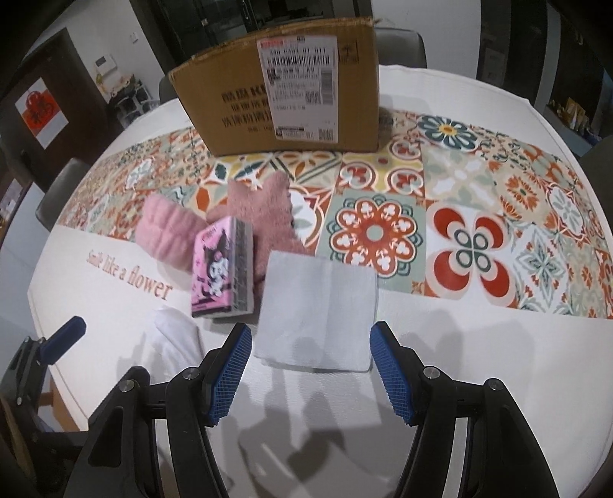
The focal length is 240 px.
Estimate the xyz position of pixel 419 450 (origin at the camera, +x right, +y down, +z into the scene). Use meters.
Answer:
(0.030, 0.051, 0.044)

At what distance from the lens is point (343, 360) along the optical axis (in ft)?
0.48

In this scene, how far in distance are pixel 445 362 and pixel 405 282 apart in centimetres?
6.9

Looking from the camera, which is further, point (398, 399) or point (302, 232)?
point (302, 232)

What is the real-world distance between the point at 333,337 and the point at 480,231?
0.16 m

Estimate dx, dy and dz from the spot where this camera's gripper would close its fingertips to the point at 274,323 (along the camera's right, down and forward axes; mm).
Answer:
(-25, 4, 27)

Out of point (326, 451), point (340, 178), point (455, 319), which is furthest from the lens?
point (340, 178)

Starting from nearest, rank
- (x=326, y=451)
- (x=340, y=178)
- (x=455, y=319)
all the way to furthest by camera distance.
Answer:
(x=326, y=451)
(x=455, y=319)
(x=340, y=178)

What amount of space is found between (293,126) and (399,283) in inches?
7.73

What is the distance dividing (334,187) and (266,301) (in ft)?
0.44

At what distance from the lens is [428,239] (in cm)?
18.2

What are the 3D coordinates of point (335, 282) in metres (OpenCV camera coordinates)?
(0.018, 0.013, 0.169)

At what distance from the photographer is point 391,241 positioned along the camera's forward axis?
7.35 inches

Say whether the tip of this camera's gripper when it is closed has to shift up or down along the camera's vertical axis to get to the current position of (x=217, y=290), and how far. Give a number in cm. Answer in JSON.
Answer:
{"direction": "up", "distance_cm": 1.9}

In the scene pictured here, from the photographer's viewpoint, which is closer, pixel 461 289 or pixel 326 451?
pixel 326 451

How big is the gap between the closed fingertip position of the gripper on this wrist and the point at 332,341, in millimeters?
34

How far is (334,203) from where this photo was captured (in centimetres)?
21.6

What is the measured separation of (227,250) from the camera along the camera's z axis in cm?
15.5

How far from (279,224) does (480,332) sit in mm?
186

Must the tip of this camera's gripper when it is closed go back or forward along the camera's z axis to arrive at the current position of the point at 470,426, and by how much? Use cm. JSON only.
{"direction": "back", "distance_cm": 7.1}

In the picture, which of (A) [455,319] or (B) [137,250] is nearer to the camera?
(A) [455,319]

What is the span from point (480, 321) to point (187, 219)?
0.25m

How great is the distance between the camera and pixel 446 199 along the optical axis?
19.7 centimetres

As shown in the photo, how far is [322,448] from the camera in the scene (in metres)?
0.12

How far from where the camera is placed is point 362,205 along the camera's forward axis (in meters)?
0.21

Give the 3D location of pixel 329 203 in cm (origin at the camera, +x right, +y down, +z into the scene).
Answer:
(1.8, -5.7, 21.8)

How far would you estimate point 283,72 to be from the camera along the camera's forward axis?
0.17m
